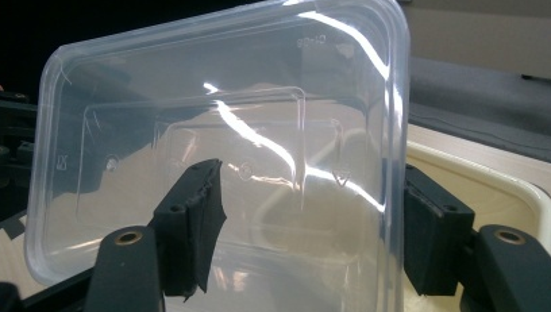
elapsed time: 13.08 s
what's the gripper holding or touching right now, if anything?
It looks to be holding a clear plastic container between its two black fingers.
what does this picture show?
A close view of a clear plastic container between two black gripper fingers, with a pale tub behind it.
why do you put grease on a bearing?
Grease cuts friction and wear between the moving parts.
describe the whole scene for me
A see-through plastic container with rounded corners fills most of the view, with bright light reflections across it. Black gripper fingers come in from the bottom on either side of its right-hand part. Behind it there's a cream-coloured tub on the right, a grey area above that, and a dark background at the upper left.
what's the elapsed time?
13.08 s
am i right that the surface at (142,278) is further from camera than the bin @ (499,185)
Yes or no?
No.
